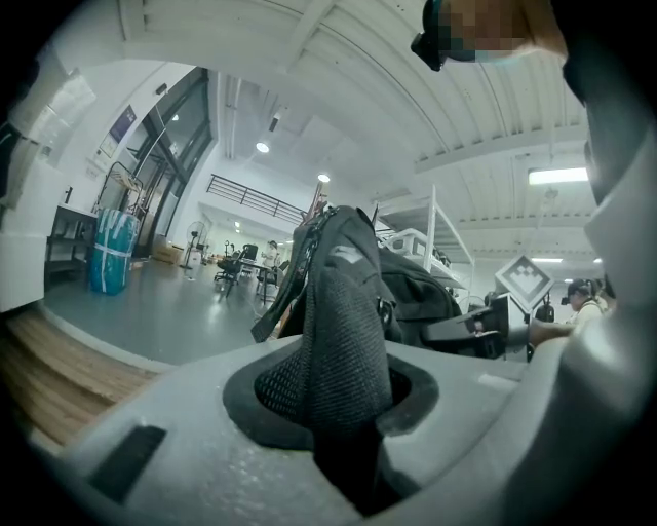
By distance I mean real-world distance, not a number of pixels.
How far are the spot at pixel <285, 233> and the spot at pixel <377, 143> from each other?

Around 578.9 cm, point to point.

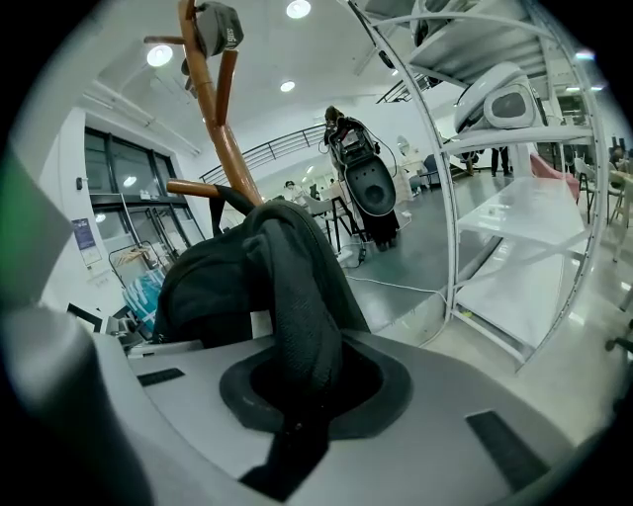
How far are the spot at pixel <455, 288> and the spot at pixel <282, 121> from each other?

Around 721.1 cm, point to point.

